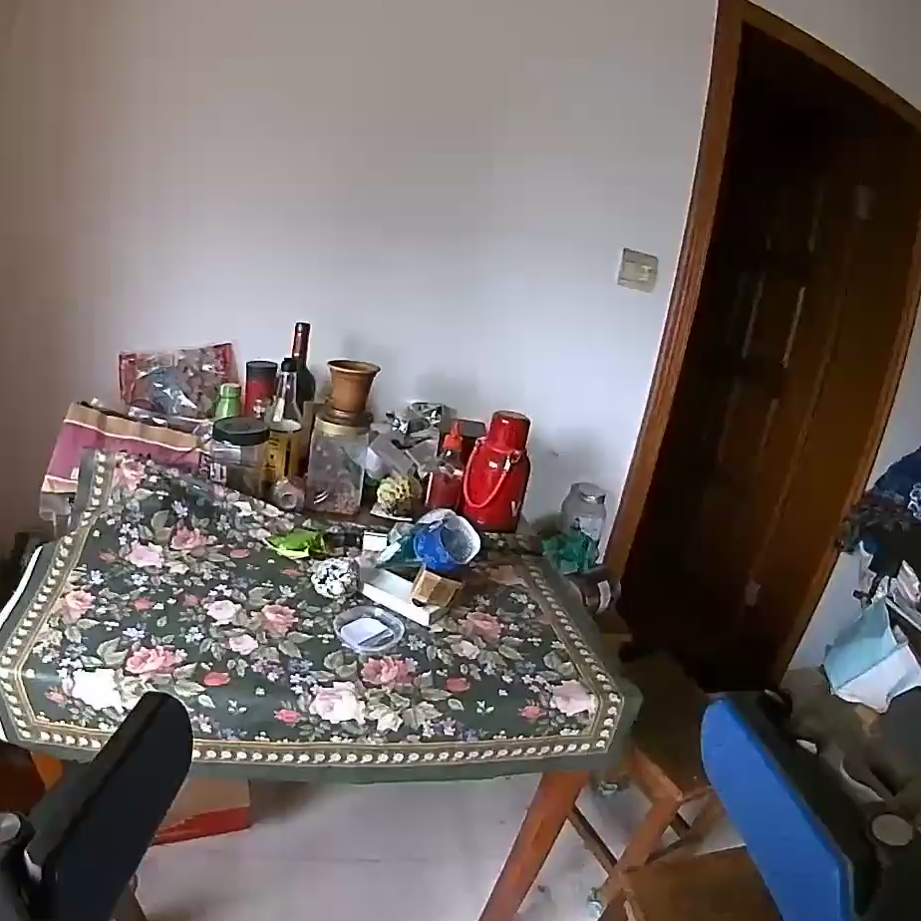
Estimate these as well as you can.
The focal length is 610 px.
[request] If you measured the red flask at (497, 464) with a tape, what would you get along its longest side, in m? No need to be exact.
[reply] 0.20
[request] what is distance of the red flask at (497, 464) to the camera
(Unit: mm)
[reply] 975
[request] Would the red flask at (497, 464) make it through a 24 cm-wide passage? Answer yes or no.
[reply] Yes
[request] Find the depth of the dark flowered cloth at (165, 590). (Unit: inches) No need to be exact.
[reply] 28
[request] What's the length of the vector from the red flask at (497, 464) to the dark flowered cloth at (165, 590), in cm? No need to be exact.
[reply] 54
